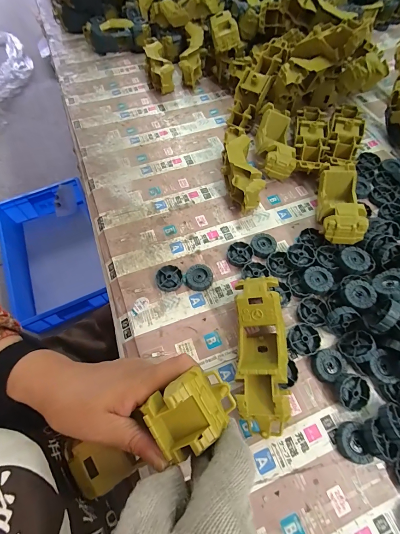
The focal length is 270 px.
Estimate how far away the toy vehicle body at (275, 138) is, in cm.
50.7
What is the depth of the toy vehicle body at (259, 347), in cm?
31.9
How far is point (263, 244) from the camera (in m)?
0.411
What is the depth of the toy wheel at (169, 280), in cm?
39.4
